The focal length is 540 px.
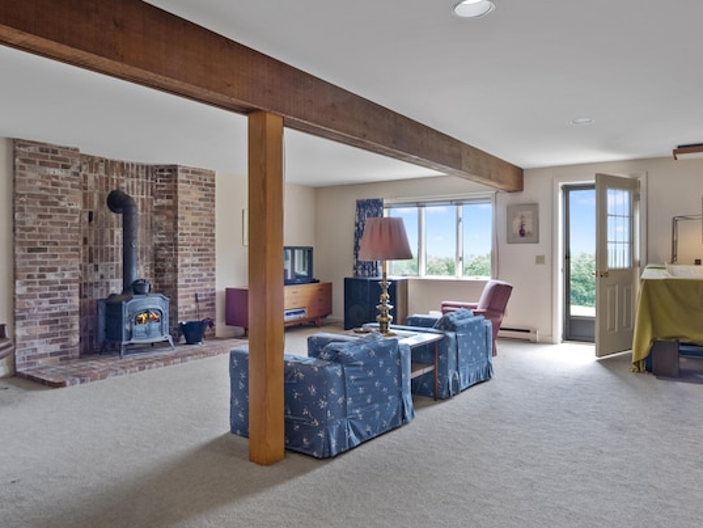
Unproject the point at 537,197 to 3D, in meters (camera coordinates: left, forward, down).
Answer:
(-2.40, 7.08, -0.86)

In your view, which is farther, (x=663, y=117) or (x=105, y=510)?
(x=663, y=117)

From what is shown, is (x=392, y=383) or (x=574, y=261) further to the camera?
(x=574, y=261)

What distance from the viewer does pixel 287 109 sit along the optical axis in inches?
124

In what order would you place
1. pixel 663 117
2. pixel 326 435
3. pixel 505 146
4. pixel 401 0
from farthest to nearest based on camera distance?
pixel 505 146, pixel 663 117, pixel 326 435, pixel 401 0

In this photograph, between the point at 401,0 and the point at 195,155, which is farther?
the point at 195,155

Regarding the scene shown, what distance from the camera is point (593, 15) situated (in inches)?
101

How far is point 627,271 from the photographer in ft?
20.8

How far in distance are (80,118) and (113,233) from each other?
83.3 inches

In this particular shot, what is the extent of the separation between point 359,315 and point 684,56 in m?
5.44

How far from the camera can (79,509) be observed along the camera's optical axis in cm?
249

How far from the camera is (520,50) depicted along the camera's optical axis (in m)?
2.98

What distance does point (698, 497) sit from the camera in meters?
2.67

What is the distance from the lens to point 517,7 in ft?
8.09

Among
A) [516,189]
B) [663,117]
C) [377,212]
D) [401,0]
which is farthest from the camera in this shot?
[377,212]

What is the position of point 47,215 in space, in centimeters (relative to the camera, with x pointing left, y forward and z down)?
(299, 522, -48)

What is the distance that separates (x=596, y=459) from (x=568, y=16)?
238 cm

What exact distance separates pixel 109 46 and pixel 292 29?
0.88m

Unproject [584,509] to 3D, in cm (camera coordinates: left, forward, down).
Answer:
(-108, 254, 114)

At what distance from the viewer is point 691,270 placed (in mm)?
6045

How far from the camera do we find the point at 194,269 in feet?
22.6

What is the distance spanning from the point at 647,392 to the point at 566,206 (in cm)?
316

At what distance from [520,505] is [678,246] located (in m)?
4.90
